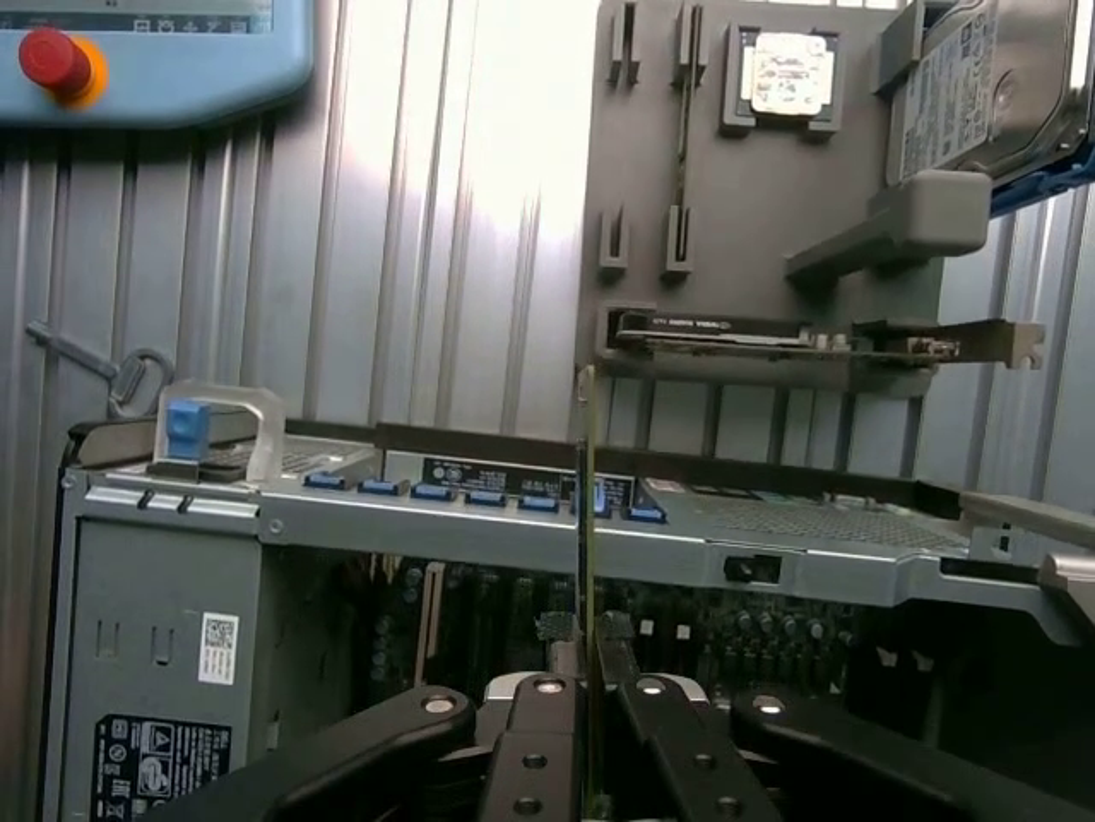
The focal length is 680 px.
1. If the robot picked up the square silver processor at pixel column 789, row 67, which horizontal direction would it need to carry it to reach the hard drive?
Right
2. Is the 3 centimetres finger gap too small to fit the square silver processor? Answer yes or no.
Yes
